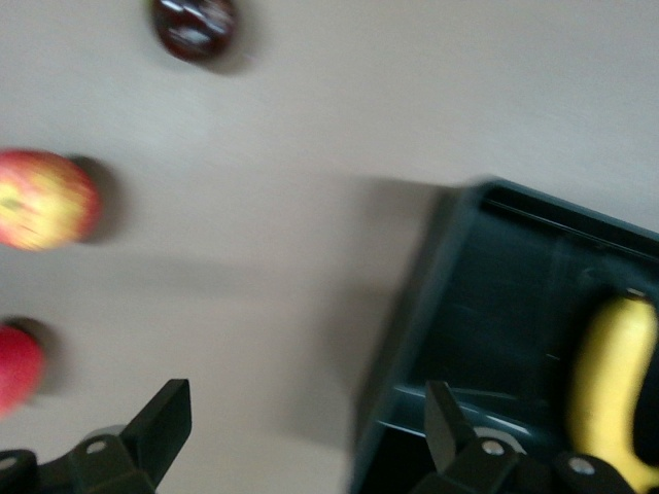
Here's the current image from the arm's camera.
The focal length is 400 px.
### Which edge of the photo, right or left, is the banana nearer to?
Right.

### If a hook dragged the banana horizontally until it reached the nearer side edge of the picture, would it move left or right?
Right.

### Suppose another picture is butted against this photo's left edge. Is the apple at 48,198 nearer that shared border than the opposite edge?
Yes.

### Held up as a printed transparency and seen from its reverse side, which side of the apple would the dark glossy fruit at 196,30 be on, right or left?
Left.

